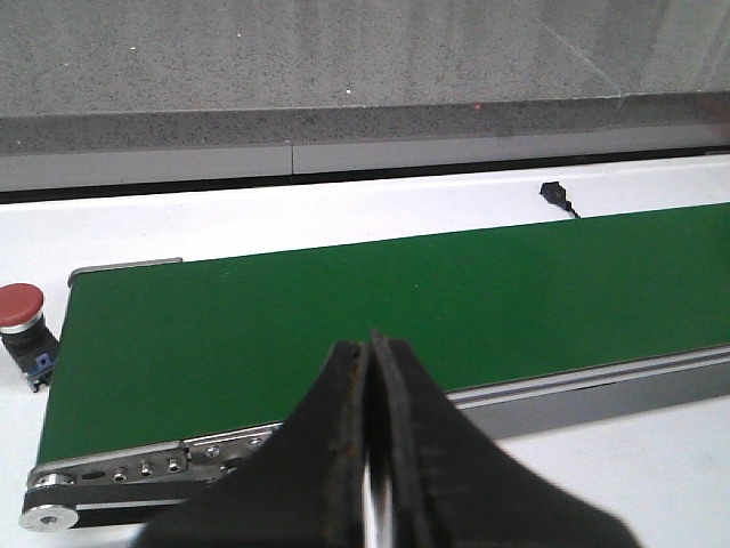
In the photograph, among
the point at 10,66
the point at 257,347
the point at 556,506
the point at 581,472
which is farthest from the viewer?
the point at 10,66

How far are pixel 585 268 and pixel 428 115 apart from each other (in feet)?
0.785

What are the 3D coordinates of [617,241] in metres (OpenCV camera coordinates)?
(0.212, -0.006, 0.475)

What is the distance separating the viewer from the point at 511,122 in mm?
623

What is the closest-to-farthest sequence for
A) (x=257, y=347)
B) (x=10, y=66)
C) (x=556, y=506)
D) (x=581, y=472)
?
1. (x=556, y=506)
2. (x=257, y=347)
3. (x=581, y=472)
4. (x=10, y=66)

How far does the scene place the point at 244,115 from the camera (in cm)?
55.2

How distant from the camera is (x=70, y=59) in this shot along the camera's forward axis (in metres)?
0.598

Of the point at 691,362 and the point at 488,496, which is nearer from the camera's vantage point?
the point at 488,496

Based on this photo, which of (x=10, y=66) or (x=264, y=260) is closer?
(x=264, y=260)

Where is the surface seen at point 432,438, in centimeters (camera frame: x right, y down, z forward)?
(0.9, 2.6, 7.7)

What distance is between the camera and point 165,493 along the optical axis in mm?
308

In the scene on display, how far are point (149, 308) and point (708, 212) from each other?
483 millimetres

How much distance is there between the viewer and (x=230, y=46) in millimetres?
633

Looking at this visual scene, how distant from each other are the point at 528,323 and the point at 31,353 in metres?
0.350

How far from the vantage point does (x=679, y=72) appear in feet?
2.253

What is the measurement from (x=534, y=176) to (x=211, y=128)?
1.217 feet

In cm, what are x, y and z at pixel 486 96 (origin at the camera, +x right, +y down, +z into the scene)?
(13.0, -16.4, 60.4)

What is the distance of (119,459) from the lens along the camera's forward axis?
30.7 cm

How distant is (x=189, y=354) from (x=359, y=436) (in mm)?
307

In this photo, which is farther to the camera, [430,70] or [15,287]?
[430,70]

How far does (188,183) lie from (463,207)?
299mm

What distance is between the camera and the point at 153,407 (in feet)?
1.092

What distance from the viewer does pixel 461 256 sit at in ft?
1.476
